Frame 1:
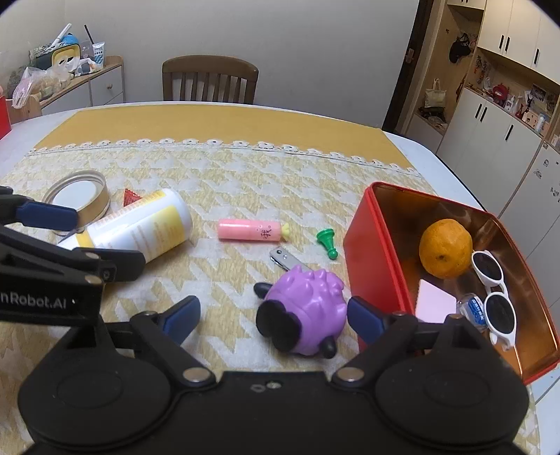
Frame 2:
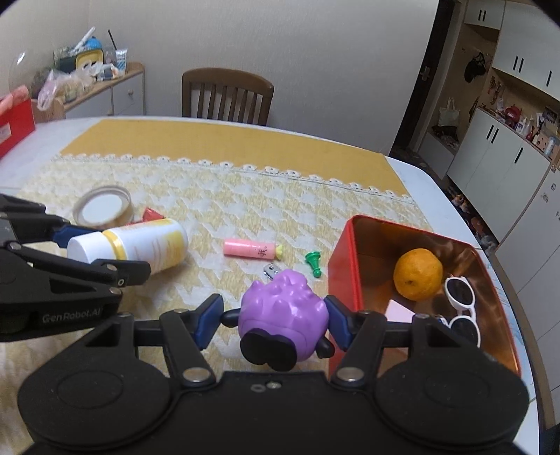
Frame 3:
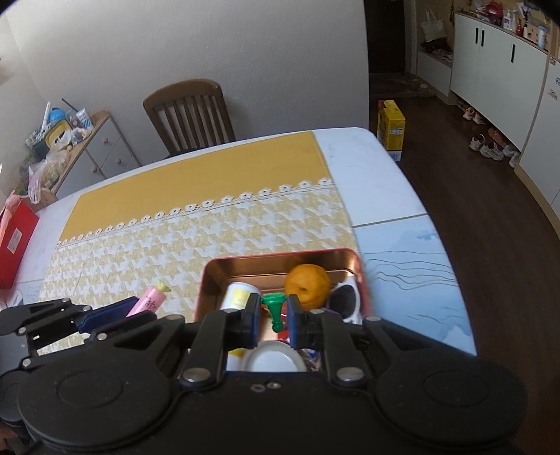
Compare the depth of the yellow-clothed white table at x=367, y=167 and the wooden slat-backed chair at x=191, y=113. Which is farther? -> The wooden slat-backed chair
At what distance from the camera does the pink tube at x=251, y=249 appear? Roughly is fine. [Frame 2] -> 26 cm
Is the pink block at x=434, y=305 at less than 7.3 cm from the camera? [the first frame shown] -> No
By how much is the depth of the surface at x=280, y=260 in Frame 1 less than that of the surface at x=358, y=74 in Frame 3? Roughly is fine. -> 81 cm
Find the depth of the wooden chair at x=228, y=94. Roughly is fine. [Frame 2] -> 102 cm
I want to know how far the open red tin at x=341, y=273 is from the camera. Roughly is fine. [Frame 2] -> 23 cm
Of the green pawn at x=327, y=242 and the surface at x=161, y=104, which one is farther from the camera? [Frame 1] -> The surface at x=161, y=104
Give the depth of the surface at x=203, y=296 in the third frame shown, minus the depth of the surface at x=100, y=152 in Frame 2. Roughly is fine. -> -8 cm
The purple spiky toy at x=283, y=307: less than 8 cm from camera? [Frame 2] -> No
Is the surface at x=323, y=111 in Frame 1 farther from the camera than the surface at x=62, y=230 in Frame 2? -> Yes
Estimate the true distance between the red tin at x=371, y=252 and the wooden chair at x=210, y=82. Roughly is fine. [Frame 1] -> 108 cm
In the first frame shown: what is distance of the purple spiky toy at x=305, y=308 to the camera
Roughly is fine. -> 12 cm
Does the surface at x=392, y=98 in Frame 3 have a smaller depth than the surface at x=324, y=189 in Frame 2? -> No
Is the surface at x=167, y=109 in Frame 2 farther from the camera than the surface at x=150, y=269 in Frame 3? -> Yes
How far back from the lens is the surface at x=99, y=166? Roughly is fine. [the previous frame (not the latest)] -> 34 cm
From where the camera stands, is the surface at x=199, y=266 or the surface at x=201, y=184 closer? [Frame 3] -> The surface at x=199, y=266
